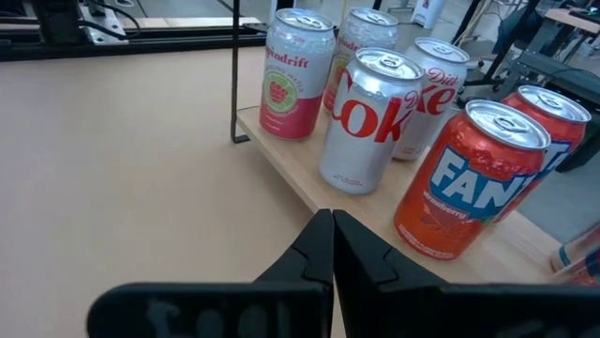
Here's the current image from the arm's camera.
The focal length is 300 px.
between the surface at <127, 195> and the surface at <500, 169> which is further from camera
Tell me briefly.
That's the surface at <127, 195>.
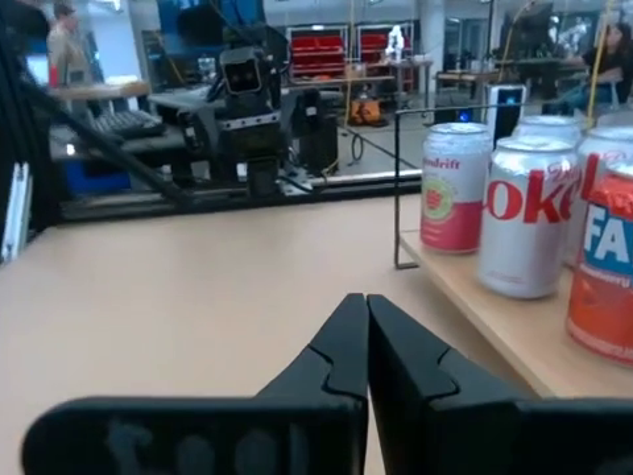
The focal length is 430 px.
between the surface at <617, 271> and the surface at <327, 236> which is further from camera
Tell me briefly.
That's the surface at <327, 236>.
